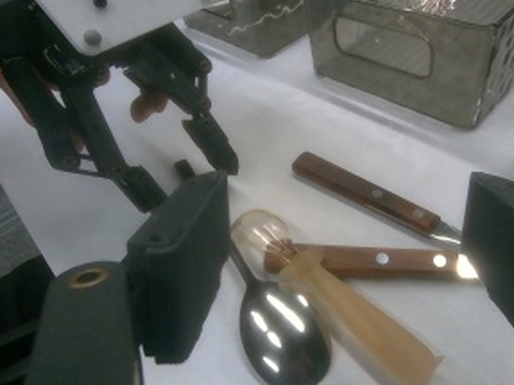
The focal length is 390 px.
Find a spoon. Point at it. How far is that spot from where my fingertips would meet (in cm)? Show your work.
Where the fingertips would meet: at (341, 193), depth ≈ 11.2 cm
Spoon: at (283, 335), depth ≈ 17.3 cm
Ahead = object depth - fingertip depth = 17.3 - 11.2 = 6.1 cm
Right of the fingertips ≈ -2.1 cm
Down from the fingertips ≈ 6.7 cm
Total distance = sqrt(ahead^2 + right^2 + down^2) = sqrt(6.1^2 + (-2.1)^2 + 6.7^2) = 9.3 cm
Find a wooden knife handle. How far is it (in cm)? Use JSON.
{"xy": [316, 169], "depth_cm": 24.7}
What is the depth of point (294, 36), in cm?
38.8
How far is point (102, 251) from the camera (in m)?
0.234
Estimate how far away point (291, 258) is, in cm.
19.7
